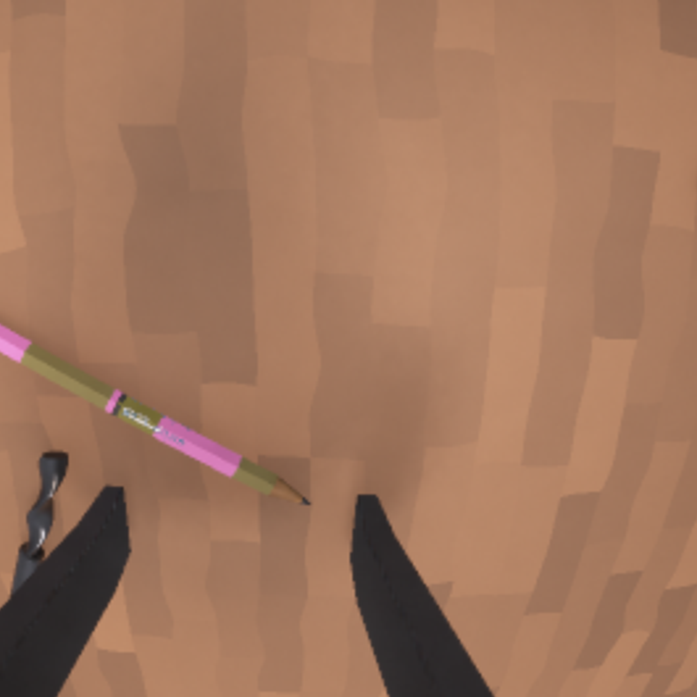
Question: depth of the point at (x=14, y=477)
I need it in cm.
Answer: About 15.6 cm

Question: The pencil seen at (x=85, y=385) vs the point at (x=230, y=540), which is nearer the lens?
Answer: The pencil seen at (x=85, y=385)

Question: What's the z-distance of the point at (x=211, y=574) from the camera? I need it in cm.
Answer: About 17.2 cm

Question: What is the depth separation between the point at (x=32, y=64) and the point at (x=411, y=524), the farther of the two? I need it in cm.
Answer: About 5.0 cm

Question: Looking at this photo, what's the depth of the point at (x=264, y=335)? I need it in cm.
Answer: About 14.9 cm

